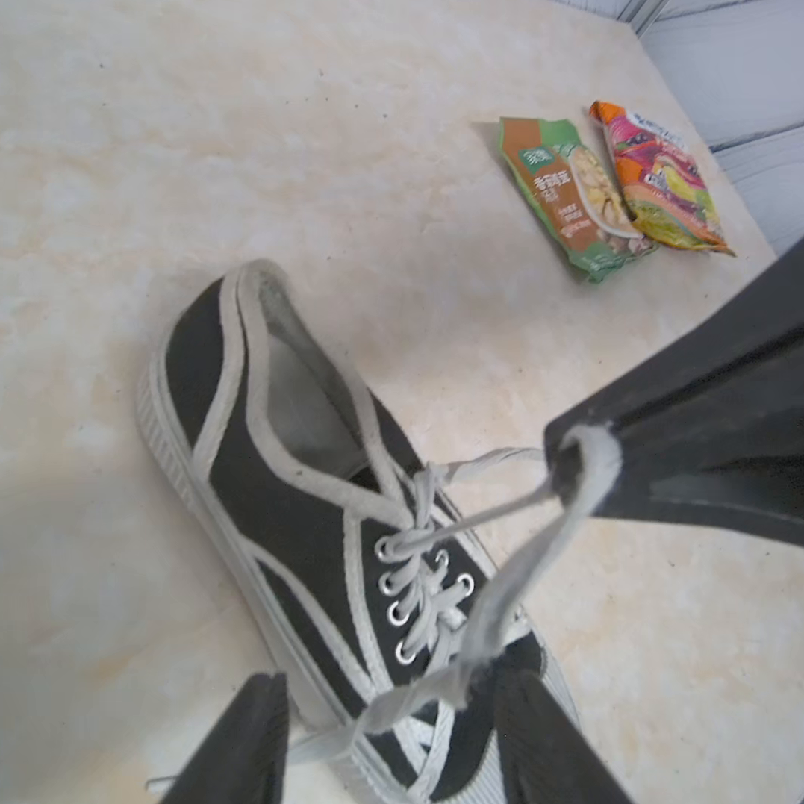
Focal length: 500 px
In the frame, is the shoe located at (289, 460) to the right or to the left of the green packet located at (563, 178)?
Answer:
left
Picture-wise, is the shoe located at (289, 460) up or down from the green packet located at (563, 178)?
Answer:
down
If the gripper moves 1 inch forward, will its fingertips overshoot the shoe located at (289, 460)?
Answer:
no
would the shoe located at (289, 460) travel farther from the camera or closer to it on its way to the green packet located at (563, 178)?
Answer:
farther
